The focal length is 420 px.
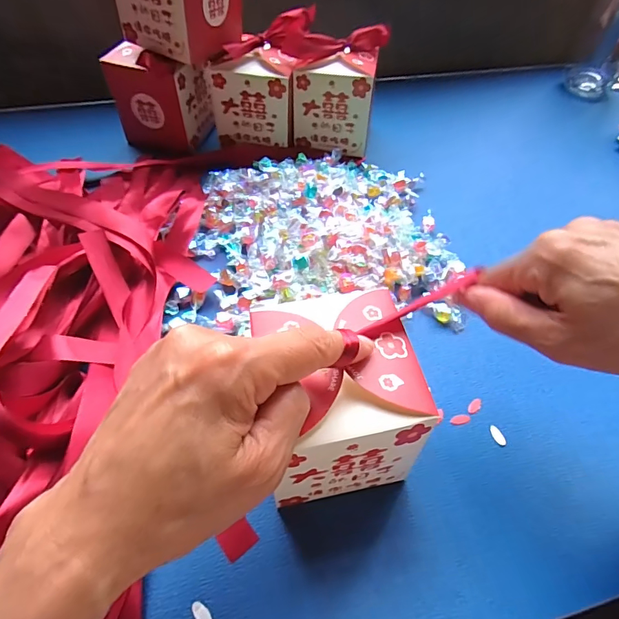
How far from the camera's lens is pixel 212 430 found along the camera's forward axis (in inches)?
5.35

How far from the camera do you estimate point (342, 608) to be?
8.24 inches

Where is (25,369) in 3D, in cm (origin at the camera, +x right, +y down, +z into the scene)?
(-17.7, 3.7, 26.0)

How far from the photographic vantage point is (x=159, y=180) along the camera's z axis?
1.375 feet

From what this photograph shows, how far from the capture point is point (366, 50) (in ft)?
1.441

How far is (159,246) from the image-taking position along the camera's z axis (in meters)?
0.347

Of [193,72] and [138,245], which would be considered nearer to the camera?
[138,245]

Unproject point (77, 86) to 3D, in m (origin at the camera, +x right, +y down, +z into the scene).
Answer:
(-0.302, -0.290, 0.543)

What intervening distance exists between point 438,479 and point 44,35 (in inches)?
24.87

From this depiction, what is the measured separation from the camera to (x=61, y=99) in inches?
21.38

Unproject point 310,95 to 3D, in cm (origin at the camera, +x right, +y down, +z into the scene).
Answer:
(0.1, -21.9, 42.8)

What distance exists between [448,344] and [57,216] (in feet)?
1.098

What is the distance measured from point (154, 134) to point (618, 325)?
1.482 ft

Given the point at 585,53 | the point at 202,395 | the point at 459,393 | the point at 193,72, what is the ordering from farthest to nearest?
1. the point at 585,53
2. the point at 193,72
3. the point at 459,393
4. the point at 202,395

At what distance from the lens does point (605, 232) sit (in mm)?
191

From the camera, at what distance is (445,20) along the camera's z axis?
614 millimetres

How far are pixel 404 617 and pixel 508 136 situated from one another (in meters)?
0.543

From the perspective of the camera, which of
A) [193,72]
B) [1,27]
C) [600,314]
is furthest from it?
[1,27]

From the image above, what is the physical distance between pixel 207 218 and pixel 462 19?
1.694 ft

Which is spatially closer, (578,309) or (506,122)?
(578,309)

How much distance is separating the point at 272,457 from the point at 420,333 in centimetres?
20.5

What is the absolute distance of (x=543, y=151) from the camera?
1.691 ft

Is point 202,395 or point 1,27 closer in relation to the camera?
point 202,395
